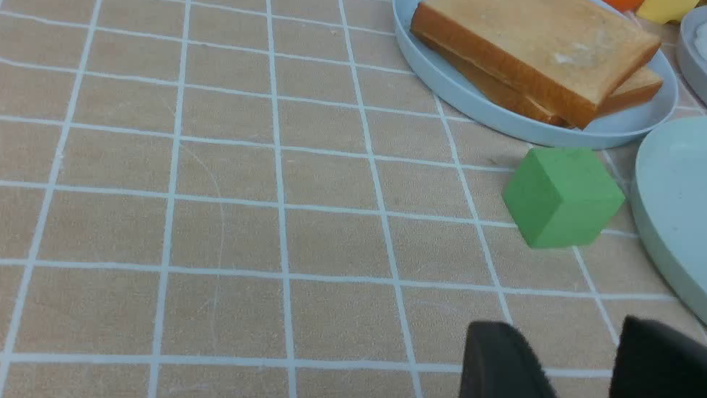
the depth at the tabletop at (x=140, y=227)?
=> 254 millimetres
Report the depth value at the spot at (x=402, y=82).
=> 377 millimetres
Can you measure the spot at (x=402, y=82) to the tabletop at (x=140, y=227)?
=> 184 millimetres
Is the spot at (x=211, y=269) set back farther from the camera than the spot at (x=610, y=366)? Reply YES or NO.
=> YES
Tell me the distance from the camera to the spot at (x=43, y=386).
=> 200 millimetres
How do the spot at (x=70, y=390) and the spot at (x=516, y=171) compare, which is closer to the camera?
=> The spot at (x=70, y=390)
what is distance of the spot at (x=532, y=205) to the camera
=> 305 millimetres
